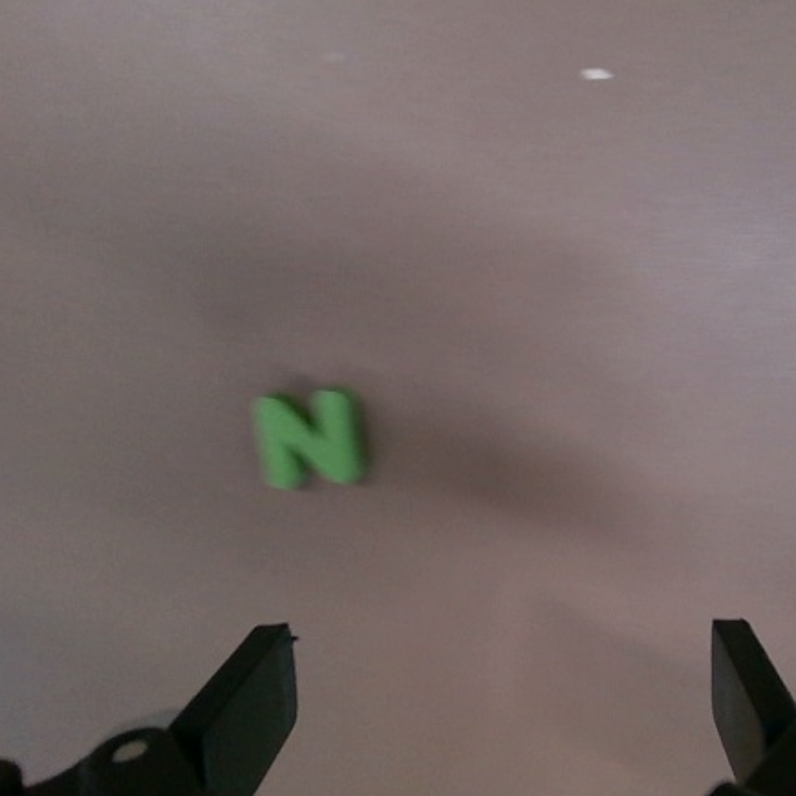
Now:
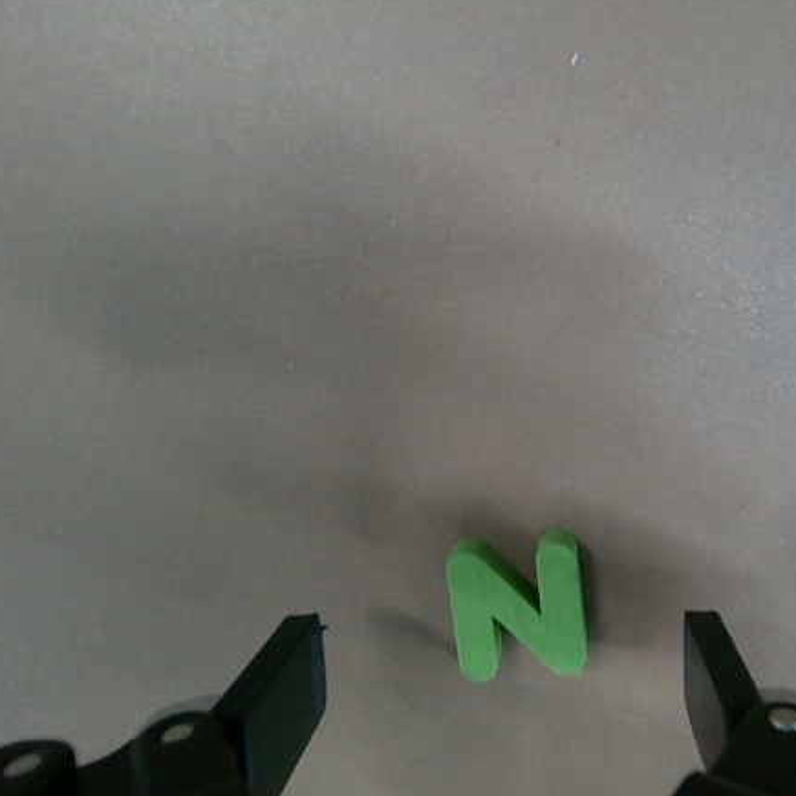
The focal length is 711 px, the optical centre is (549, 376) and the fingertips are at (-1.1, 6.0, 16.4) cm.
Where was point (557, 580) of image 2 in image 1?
[332, 416]
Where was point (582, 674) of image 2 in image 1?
[356, 484]
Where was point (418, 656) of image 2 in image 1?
[222, 458]
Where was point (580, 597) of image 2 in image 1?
[354, 432]
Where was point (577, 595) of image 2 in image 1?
[351, 431]
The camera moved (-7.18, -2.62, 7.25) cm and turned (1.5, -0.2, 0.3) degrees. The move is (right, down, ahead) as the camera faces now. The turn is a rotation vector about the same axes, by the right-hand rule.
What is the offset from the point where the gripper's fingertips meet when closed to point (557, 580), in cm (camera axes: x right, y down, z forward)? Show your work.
Same point in image 1: (332, 416)
Lens distortion: small
Without the rotation = (332, 416) rotated by (-1.5, 0.2, -0.3) degrees = (335, 436)
Parallax in x = 335 - 557 = -222 px
Pixels from centre = 335 - 549 = -214 px
Depth = (focal length * move right - pixels from centre * move ahead) / parallax = (711 * (-7.18) - (-214) * 7.25) / (-222) = (-5104.98 - (-1551.5)) / (-222) = -3553.48 / (-222) = 16.0 cm
Right of the camera = (x - centre x) * depth / focal length = (557 - 549) * 16.0 / 711 = 0.2 cm
Down from the camera = (y - centre y) * depth / focal length = (580 - 376) * 16.0 / 711 = 4.6 cm
From the fingertips = (right, down, depth) - fingertips = (0.2, 4.6, 16.0) - (-1.1, 6.0, 16.4) = (1.3, -1.4, -0.4) cm
Between the fingers? maybe
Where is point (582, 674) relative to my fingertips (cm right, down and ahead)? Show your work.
Same point in image 1: (356, 484)
Lens distortion: small
Without the rotation = (356, 484) rotated by (-1.5, 0.2, -0.3) degrees = (358, 504)
Parallax in x = 358 - 582 = -224 px
Pixels from centre = 358 - 549 = -191 px
Depth = (focal length * move right - pixels from centre * move ahead) / parallax = (711 * (-7.18) - (-191) * 7.25) / (-224) = (-5104.98 - (-1384.75)) / (-224) = -3720.23 / (-224) = 16.6 cm
Right of the camera = (x - centre x) * depth / focal length = (582 - 549) * 16.6 / 711 = 0.8 cm
Down from the camera = (y - centre y) * depth / focal length = (674 - 376) * 16.6 / 711 = 7.0 cm
From the fingertips = (right, down, depth) - fingertips = (0.8, 7.0, 16.6) - (-1.1, 6.0, 16.4) = (1.9, 1.0, 0.2) cm
Between the fingers? maybe
